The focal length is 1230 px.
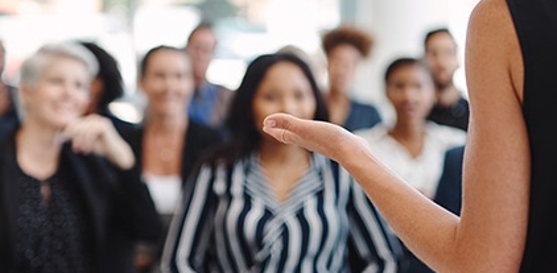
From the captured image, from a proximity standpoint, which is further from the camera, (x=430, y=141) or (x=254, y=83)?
(x=430, y=141)

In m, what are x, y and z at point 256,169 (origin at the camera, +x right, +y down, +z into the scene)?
(-0.07, 0.10, 3.91)

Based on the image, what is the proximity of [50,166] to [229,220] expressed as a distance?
588 mm

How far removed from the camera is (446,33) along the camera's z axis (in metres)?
6.38

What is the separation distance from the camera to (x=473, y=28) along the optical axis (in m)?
1.32

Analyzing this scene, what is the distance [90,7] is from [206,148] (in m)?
7.75

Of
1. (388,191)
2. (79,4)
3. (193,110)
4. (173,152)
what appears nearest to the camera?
(388,191)

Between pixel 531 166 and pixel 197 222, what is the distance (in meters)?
2.55

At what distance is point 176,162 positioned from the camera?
4876 mm

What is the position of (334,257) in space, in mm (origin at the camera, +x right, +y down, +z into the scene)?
(172, 374, 3839)

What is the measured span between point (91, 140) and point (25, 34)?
29.0ft

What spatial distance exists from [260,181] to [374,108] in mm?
2634

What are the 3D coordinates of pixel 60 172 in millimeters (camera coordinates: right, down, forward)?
(-686, 113, 3827)

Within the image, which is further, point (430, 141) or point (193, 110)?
point (193, 110)

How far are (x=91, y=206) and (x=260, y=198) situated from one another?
1.72 ft

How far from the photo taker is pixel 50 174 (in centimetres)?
381

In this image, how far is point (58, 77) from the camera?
3817 mm

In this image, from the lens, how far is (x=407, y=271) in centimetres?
434

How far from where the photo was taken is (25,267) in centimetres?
370

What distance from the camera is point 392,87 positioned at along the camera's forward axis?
506 centimetres

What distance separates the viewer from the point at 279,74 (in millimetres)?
4036

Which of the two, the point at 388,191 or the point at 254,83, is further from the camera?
the point at 254,83

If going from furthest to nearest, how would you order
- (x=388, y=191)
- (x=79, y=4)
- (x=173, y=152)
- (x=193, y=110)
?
(x=79, y=4)
(x=193, y=110)
(x=173, y=152)
(x=388, y=191)
